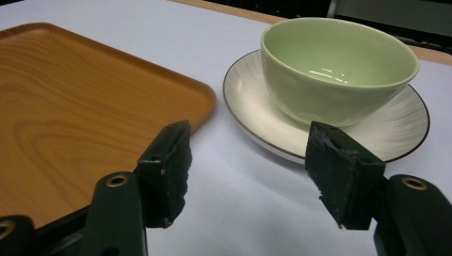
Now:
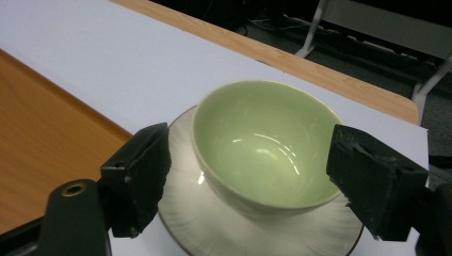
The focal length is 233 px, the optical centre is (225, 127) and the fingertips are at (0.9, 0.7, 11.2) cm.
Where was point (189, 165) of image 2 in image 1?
[252, 100]
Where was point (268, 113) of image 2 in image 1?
[320, 49]
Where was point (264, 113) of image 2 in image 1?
[317, 49]
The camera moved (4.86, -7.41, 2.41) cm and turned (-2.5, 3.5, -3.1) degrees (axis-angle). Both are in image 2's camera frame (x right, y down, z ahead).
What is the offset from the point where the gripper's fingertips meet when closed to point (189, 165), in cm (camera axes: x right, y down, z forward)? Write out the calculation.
Match in image 1: (252, 100)
Lens distortion: small
With the camera's turn undone = (252, 100) rotated by (2.5, -3.5, 3.1) degrees = (239, 91)
Disparity in y = 91 - 165 = -74 px
Pixels from centre = 91 - 127 = -36 px
Depth = (focal length * move down - pixels from centre * move ahead) / disparity = (233 * (-7.41) - (-36) * 2.41) / (-74) = (-1726.53 - (-86.76)) / (-74) = -1639.77 / (-74) = 22.2 cm
Right of the camera = (x - centre x) * depth / focal length = (189 - 225) * 22.2 / 233 = -3.4 cm
Down from the camera = (y - centre y) * depth / focal length = (165 - 127) * 22.2 / 233 = 3.6 cm
Offset = (right, down, depth) - fingertips = (-3.4, 3.6, 22.2) - (0.9, 0.7, 11.2) = (-4.3, 2.9, 11.0) cm
Would the fingertips close on that exact spot? no
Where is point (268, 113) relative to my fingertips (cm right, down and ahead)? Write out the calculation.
Match in image 1: (320, 49)
Lens distortion: small
With the camera's turn undone = (320, 49) rotated by (2.5, -3.5, 3.1) degrees = (309, 44)
Disparity in y = 44 - 113 = -69 px
Pixels from centre = 44 - 127 = -83 px
Depth = (focal length * move down - pixels from centre * move ahead) / disparity = (233 * (-7.41) - (-83) * 2.41) / (-69) = (-1726.53 - (-200.03)) / (-69) = -1526.5 / (-69) = 22.1 cm
Right of the camera = (x - centre x) * depth / focal length = (268 - 225) * 22.1 / 233 = 4.1 cm
Down from the camera = (y - centre y) * depth / focal length = (113 - 127) * 22.1 / 233 = -1.3 cm
Offset = (right, down, depth) - fingertips = (4.1, -1.3, 22.1) - (0.9, 0.7, 11.2) = (3.2, -2.0, 10.9) cm
Would the fingertips close on that exact spot? no
